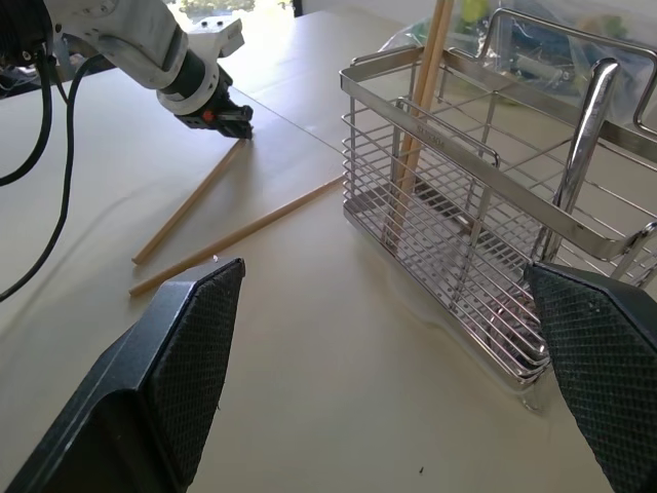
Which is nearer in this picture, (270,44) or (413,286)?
(413,286)

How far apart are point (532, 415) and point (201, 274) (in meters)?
0.238

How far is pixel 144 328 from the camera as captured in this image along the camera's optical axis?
0.066 m

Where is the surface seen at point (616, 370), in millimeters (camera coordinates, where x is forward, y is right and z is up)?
(68, 50, -21)

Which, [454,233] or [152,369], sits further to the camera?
[454,233]

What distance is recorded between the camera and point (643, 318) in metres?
0.066

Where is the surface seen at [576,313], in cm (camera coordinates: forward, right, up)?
(8.0, 5.0, -1.4)

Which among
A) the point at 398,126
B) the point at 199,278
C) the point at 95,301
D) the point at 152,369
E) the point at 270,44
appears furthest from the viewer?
the point at 270,44

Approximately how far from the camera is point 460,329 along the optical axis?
286 mm

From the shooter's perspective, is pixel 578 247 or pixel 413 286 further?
pixel 413 286

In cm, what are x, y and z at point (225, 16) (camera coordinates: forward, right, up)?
(40.5, -10.0, 23.3)

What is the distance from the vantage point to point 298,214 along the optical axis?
387 mm

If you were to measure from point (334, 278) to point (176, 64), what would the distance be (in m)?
0.223

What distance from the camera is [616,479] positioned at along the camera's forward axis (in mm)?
68

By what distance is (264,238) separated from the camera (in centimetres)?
36.5

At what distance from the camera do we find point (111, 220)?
387 millimetres

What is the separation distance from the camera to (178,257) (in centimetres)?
35.0

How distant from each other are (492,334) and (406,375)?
0.067 meters

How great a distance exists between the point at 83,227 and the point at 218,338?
364 mm

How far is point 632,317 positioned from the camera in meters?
0.066

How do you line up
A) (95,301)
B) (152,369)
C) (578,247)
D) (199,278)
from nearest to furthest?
(152,369) < (199,278) < (578,247) < (95,301)

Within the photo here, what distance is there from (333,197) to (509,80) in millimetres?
195

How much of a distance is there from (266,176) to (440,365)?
26.7 centimetres
